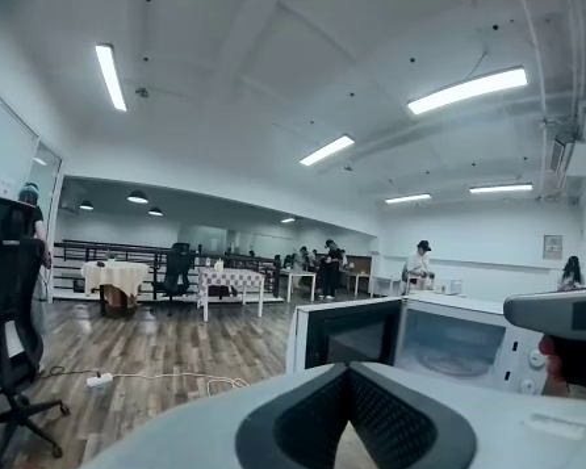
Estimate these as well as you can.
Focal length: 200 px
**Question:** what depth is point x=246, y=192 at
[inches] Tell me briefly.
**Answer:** The distance from the camera to point x=246, y=192 is 174.1 in.

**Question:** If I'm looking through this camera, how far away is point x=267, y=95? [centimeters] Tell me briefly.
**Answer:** The camera is separated from point x=267, y=95 by 310.5 cm.

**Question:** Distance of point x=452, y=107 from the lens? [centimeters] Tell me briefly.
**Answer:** Point x=452, y=107 has a depth from the camera of 205.3 cm.

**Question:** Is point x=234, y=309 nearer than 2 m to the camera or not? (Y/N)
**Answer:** N

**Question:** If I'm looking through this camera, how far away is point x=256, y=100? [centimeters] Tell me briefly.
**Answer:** The camera sees point x=256, y=100 at a depth of 324.6 cm.

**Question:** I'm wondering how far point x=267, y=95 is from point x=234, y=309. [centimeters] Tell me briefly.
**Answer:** A straight line from point x=234, y=309 to point x=267, y=95 would be 374.4 cm long.

